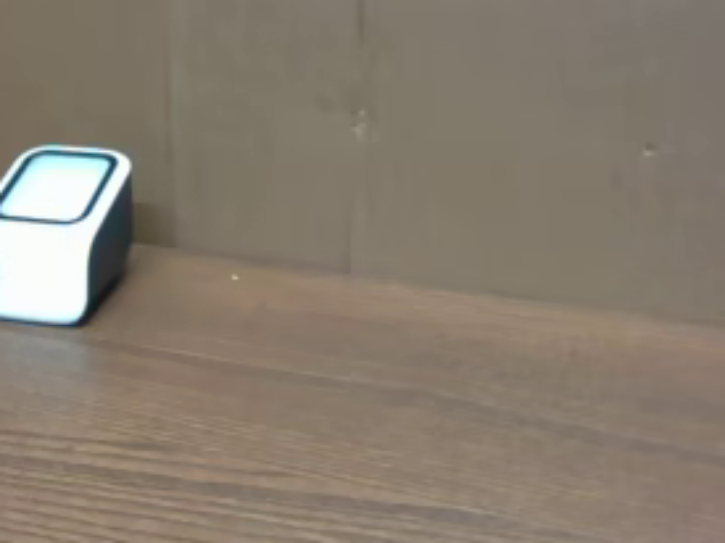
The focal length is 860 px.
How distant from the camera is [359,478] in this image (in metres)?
0.42

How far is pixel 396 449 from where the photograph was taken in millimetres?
448

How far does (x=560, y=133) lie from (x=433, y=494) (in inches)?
11.09

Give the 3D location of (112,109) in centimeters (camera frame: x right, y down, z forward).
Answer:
(-20.0, -12.9, 66.6)

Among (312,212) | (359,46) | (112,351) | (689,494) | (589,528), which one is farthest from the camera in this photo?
(312,212)

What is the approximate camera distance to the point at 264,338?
553 millimetres

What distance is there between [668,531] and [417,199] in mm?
302

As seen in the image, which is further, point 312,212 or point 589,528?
point 312,212

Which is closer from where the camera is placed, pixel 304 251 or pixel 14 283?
pixel 14 283

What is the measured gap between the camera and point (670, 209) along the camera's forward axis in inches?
23.28

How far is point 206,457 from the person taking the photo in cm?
42.8

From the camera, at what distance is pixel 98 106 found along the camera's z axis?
0.67 m

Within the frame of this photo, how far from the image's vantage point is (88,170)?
1.935 feet

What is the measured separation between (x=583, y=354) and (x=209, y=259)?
0.953ft

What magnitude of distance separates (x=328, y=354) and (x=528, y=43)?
9.43 inches

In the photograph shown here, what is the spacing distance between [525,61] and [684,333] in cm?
20.8

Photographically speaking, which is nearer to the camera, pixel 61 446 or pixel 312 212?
pixel 61 446

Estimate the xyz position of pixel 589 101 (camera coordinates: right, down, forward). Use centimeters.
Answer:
(14.4, -11.0, 57.8)

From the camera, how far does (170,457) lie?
0.42m

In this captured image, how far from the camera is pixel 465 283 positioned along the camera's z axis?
64.5 centimetres

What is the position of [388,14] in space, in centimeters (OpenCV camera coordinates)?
(1.6, -17.3, 58.7)

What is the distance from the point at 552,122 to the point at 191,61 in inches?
10.36

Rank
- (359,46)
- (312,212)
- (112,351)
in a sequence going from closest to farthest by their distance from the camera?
(112,351) → (359,46) → (312,212)
